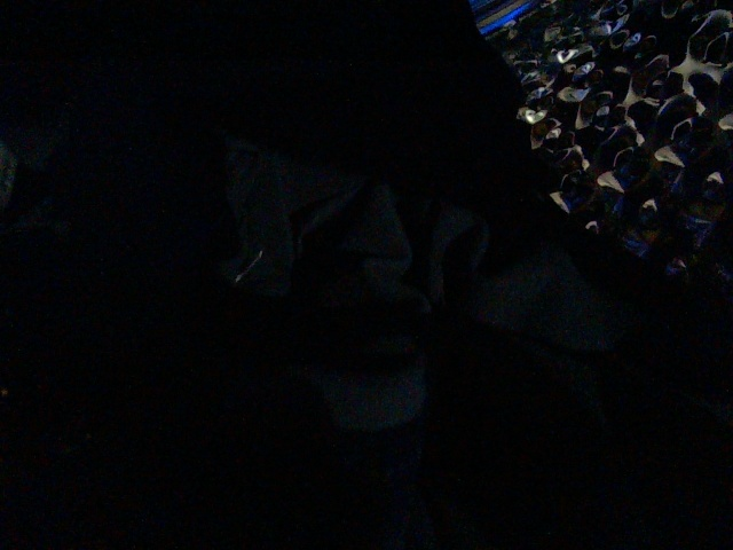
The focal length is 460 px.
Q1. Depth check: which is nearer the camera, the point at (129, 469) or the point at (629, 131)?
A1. point at (129, 469)

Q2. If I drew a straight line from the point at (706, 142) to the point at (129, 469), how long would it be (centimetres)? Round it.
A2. 29

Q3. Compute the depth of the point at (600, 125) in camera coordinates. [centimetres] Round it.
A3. 27

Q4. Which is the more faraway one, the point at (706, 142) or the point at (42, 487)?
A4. point at (706, 142)

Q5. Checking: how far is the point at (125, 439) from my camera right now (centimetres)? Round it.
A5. 7

